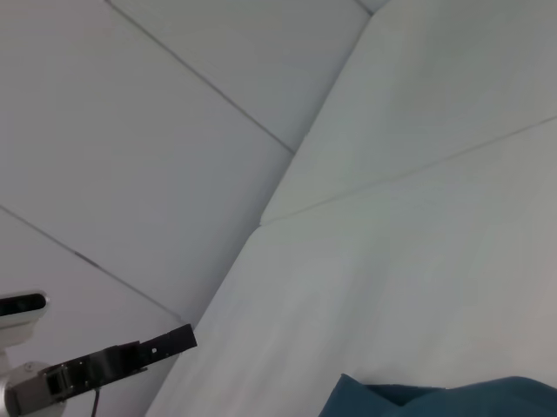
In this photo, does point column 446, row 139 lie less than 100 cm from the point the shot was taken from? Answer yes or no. yes
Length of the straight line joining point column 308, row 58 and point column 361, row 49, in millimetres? I'd say 111 mm.
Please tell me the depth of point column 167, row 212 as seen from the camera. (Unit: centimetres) Roughly 95.0 cm.
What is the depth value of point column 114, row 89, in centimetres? Close to 93.3 cm.
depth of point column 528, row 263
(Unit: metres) The camera is 0.373 m from point column 528, row 263.
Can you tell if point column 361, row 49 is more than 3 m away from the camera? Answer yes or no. no
